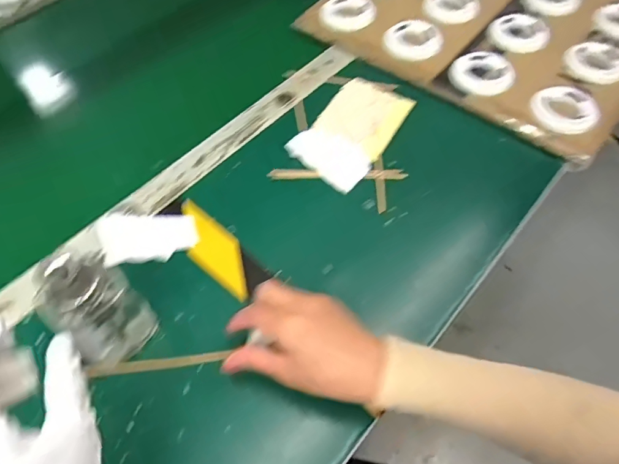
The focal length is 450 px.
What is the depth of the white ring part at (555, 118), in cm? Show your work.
Edges: (530, 110), (599, 110)
Real size ≈ 8.3 cm
Size in the image = 599 − 530 = 69 px
Depth = focal length × real size / size in the image = 450 × 8.3 / 69 = 54.1 cm
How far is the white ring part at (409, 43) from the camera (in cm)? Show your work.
Edges: (382, 40), (443, 40)
Real size ≈ 8.3 cm
Size in the image = 443 − 382 = 61 px
Depth = focal length × real size / size in the image = 450 × 8.3 / 61 = 61.2 cm
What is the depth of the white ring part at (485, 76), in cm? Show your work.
Edges: (447, 73), (515, 73)
Real size ≈ 8.7 cm
Size in the image = 515 − 447 = 68 px
Depth = focal length × real size / size in the image = 450 × 8.7 / 68 = 57.6 cm
